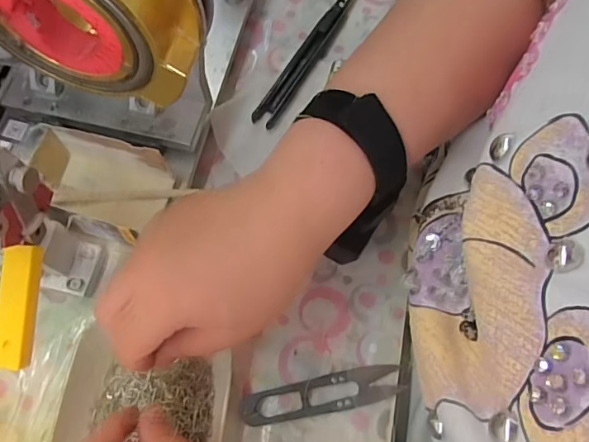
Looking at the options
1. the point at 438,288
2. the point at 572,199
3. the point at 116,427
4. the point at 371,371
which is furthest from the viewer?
the point at 371,371

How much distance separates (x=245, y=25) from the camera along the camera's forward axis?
1.272 ft

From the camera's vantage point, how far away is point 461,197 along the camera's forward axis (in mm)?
289

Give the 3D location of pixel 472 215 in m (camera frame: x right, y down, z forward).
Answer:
(0.086, -0.003, 0.232)

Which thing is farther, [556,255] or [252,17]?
[252,17]

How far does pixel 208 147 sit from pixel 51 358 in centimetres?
17.9

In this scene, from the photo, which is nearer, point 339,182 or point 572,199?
point 572,199

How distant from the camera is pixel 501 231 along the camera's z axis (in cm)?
22.1

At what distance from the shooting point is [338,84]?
10.27 inches

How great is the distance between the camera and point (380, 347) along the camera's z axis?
310mm

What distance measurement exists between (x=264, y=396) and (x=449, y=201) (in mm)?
165

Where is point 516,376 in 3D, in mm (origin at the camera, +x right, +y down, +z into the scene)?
(89, 62, 191)

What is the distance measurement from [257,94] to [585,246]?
0.254m

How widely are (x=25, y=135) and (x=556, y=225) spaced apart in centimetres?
30.0

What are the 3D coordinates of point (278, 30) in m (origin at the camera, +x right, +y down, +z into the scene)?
(-0.013, -0.156, 0.396)

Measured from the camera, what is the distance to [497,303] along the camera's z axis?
0.680ft

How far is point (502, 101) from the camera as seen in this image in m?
0.244

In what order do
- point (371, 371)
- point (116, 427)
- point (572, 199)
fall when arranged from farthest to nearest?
point (371, 371) > point (116, 427) > point (572, 199)

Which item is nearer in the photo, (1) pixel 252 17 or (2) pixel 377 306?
(2) pixel 377 306

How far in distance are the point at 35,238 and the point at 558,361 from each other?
0.231 m

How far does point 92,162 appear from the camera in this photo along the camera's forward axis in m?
0.324

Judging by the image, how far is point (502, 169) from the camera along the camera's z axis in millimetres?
218

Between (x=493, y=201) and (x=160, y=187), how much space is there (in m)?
0.204
